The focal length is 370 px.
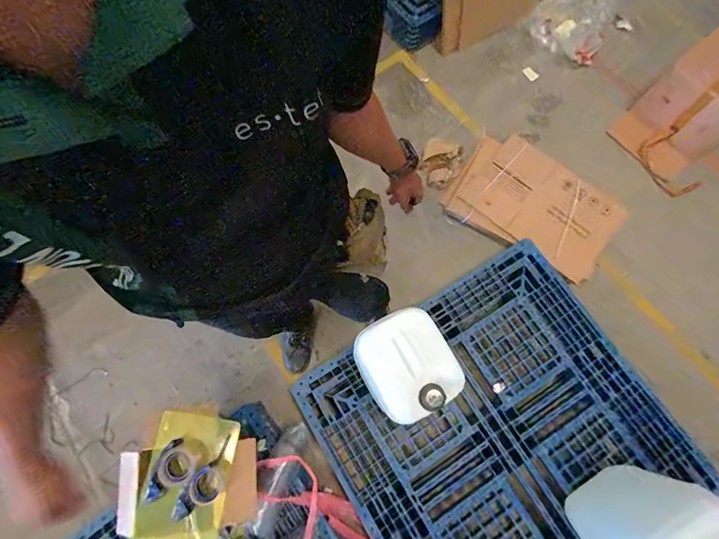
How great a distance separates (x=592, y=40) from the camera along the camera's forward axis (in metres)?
1.850

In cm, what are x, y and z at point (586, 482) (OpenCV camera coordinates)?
(71.4, 67.3, 115.2)

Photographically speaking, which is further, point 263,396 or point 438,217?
point 438,217

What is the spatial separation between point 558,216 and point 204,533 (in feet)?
5.346

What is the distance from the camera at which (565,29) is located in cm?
190.1

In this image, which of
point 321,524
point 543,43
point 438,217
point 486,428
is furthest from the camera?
point 543,43

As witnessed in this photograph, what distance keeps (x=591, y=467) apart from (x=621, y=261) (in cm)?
84.2

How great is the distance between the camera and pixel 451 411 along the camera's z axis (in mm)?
1267

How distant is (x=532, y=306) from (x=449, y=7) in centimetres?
144.4

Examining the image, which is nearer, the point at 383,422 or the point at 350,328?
the point at 383,422

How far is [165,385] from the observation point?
1416mm

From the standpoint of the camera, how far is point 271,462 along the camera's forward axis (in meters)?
1.104

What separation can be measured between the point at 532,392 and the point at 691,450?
0.509 metres

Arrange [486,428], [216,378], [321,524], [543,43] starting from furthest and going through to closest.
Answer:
[543,43] → [216,378] → [486,428] → [321,524]

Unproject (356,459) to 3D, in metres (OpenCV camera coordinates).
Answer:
(-0.011, 0.629, 1.208)

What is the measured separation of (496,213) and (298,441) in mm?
1164

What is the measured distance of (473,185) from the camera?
5.184ft

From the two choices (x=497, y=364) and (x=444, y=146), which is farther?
(x=444, y=146)

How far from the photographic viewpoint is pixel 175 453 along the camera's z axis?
0.966m

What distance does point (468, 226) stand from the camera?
1.579 m

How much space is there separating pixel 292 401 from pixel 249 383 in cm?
17.6

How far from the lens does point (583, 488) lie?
1.129 metres

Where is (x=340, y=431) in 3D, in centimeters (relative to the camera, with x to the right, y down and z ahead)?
(-6.5, 54.8, 123.5)
